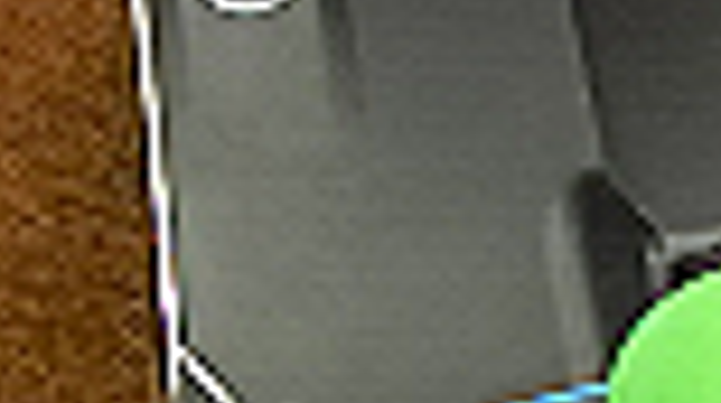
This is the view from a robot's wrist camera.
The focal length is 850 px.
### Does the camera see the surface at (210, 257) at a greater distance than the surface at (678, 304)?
yes

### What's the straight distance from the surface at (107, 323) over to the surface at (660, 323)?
21.9 in

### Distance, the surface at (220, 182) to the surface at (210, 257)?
1.4 in

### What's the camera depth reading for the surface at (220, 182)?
16.5 in

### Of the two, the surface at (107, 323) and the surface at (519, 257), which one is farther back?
the surface at (107, 323)

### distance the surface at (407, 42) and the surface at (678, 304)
11.0 in

